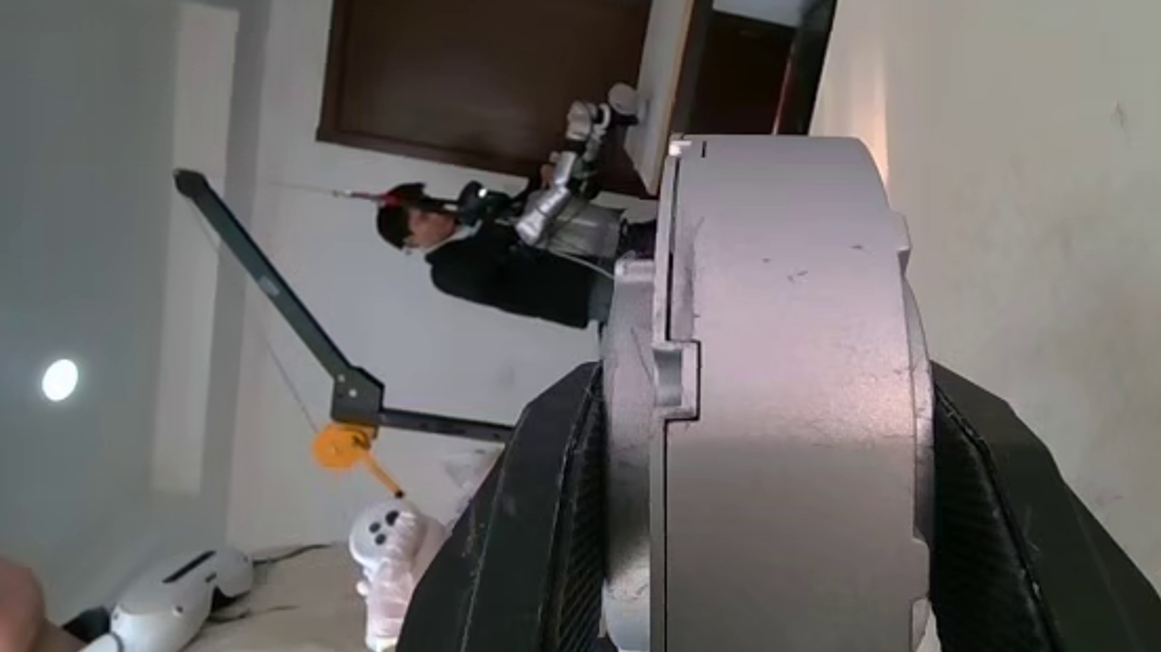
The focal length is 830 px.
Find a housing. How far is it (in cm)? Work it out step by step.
Position in the image: (791, 457)
Edge pixels: (653, 453), (930, 453)
Span in the image = 930 - 653 = 277 px
Physical span ≈ 2.6 cm
Distance from the camera = focal length × physical span / span in the image = 830 × 2.6 / 277 = 7.8 cm
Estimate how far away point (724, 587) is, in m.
0.077
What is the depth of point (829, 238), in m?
0.088
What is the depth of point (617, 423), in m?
0.089
